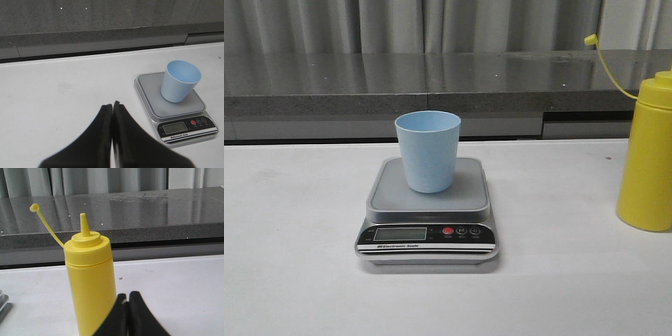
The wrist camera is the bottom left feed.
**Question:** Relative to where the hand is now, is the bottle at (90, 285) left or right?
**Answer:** Left.

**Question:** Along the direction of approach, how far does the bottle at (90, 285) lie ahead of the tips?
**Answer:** Around 5.9 in.

